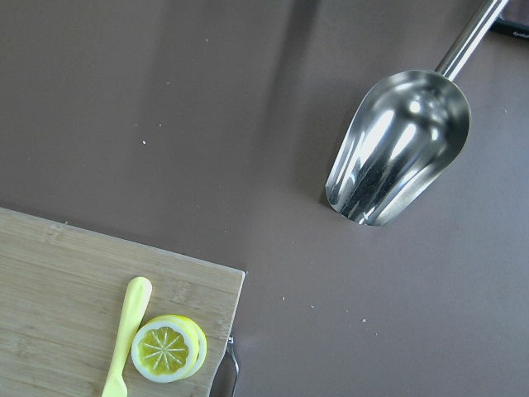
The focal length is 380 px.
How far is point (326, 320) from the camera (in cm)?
37.4
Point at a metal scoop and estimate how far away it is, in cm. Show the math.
Pixel: (410, 124)
Endpoints: (392, 76), (462, 146)
Span in pixels = √((462 − 392)² + (146 − 76)²) = 99 px
True span ≈ 8.7 cm
Depth = focal length × true span / span in pixels = 380 × 8.7 / 99 = 33.4 cm
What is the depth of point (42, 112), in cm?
38.3
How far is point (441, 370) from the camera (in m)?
0.371
